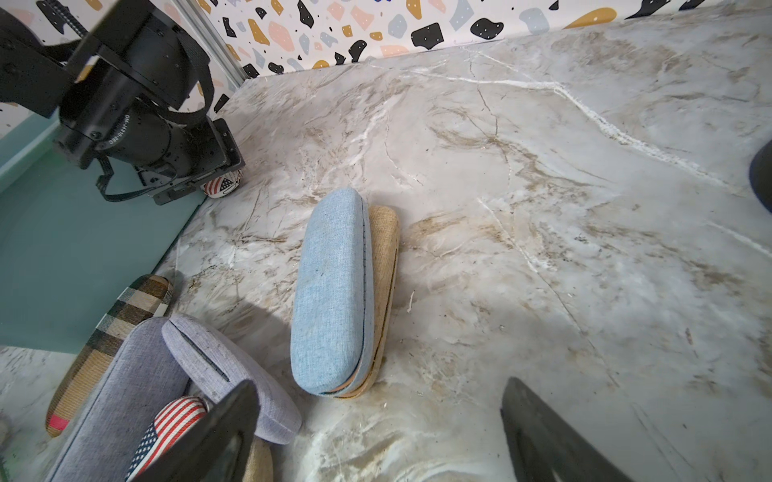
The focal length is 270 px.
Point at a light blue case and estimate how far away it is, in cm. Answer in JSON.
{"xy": [331, 340], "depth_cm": 17.1}
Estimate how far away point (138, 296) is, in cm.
32.1
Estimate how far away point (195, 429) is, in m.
0.071
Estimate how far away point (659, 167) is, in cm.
22.3
